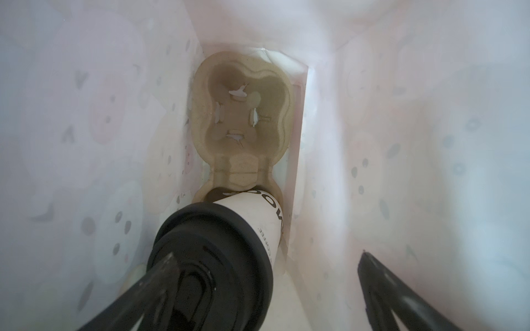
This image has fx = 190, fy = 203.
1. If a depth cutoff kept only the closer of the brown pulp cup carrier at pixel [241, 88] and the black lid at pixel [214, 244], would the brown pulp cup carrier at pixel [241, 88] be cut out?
Yes.
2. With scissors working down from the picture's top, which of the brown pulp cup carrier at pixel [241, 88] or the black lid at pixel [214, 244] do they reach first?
The brown pulp cup carrier.
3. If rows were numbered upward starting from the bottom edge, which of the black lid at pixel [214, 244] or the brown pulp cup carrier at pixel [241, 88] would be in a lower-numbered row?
The black lid.
